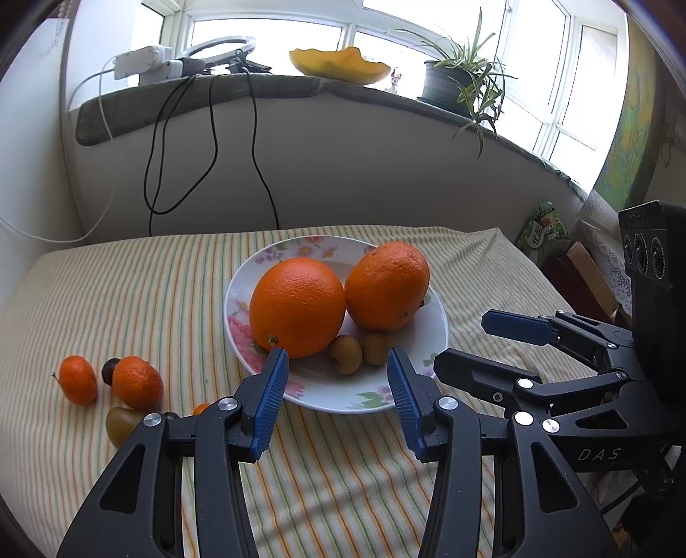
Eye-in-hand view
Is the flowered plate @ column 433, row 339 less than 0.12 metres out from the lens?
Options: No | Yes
No
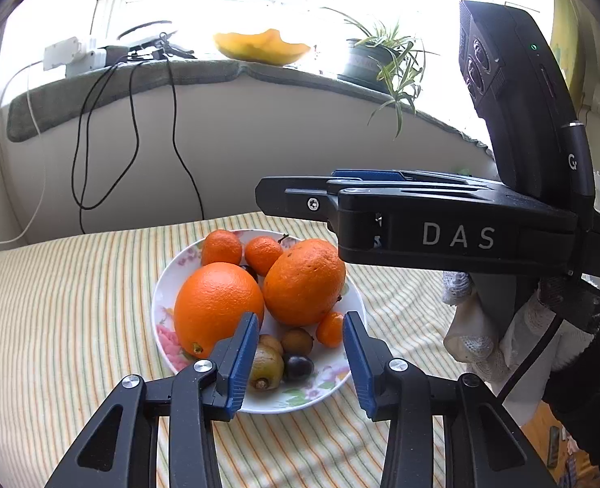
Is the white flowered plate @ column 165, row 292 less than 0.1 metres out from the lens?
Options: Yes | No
No
